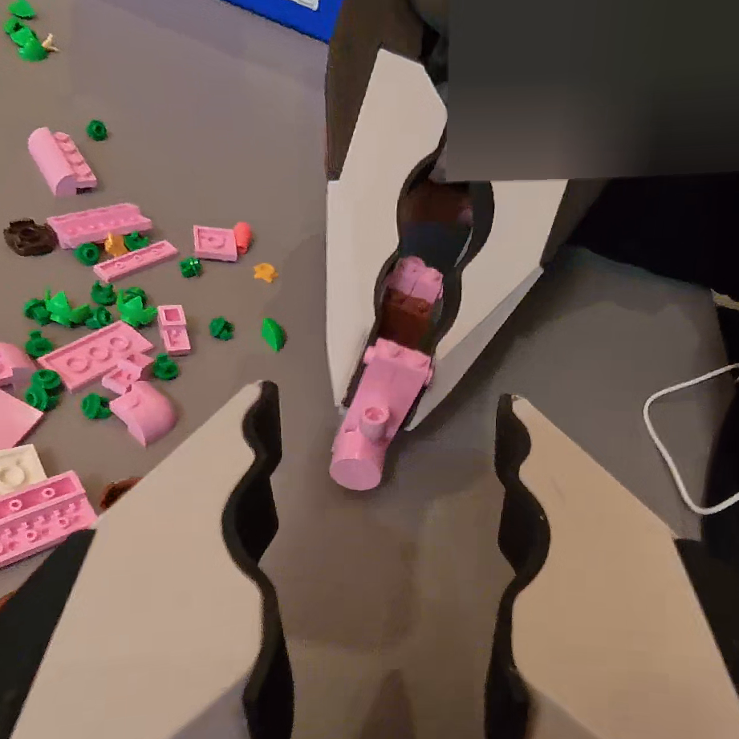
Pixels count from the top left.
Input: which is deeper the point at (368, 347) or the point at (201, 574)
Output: the point at (368, 347)
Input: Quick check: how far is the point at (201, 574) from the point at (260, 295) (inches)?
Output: roughly 7.5 inches
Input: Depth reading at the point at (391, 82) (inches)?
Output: roughly 7.9 inches
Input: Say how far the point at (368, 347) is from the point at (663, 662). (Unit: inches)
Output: roughly 5.0 inches
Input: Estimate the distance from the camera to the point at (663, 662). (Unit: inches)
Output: roughly 2.7 inches
